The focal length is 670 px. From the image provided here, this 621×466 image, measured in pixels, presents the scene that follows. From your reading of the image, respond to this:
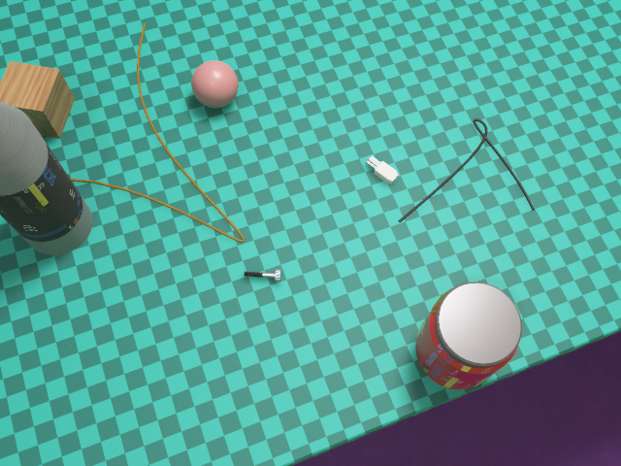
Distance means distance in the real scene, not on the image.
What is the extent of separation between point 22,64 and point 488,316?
597 millimetres

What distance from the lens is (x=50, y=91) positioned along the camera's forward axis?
785mm

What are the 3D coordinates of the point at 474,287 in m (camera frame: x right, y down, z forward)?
(0.159, 0.053, 0.642)

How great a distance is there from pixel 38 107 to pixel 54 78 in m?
0.042

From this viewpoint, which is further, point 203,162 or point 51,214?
point 203,162

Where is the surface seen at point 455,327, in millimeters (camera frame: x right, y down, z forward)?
(137, 89, 627)

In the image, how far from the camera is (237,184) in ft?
2.648

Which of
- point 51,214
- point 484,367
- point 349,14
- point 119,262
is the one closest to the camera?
point 484,367

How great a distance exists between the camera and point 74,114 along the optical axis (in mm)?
842

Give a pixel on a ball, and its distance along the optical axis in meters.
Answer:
[214, 83], 0.801 meters

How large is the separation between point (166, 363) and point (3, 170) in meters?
0.256

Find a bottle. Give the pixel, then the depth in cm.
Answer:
(9, 163), 59.7 cm

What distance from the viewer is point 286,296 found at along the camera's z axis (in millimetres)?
753

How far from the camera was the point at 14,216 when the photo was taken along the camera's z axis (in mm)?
674

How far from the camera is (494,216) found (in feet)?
2.612

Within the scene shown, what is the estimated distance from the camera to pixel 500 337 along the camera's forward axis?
2.045 ft

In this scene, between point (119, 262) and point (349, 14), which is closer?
point (119, 262)

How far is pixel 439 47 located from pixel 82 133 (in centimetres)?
47.1

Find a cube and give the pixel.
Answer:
[38, 96]

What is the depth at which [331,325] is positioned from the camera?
0.740 metres
